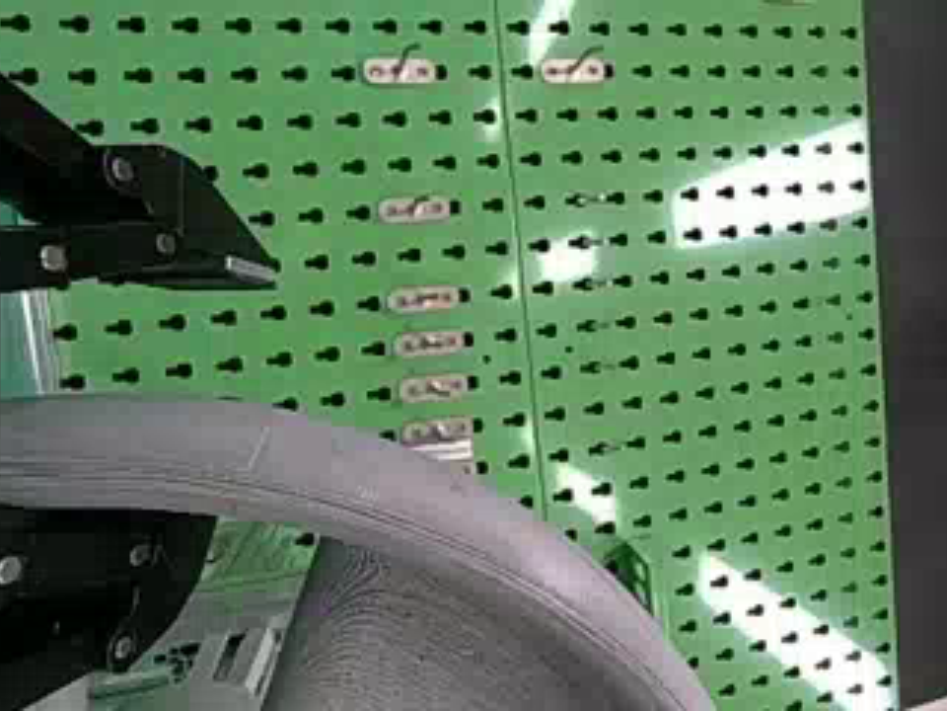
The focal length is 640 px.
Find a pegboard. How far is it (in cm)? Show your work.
Pixel: (652, 244)
Edges: (60, 355), (877, 355)
Apparent span = 877 - 60 = 817 px
Actual span: about 97.4 cm
Depth = focal length * actual span / apparent span = 640 * 97.4 / 817 = 76.3 cm
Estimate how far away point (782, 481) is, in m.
0.846
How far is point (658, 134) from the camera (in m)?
0.777
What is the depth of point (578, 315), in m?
0.764
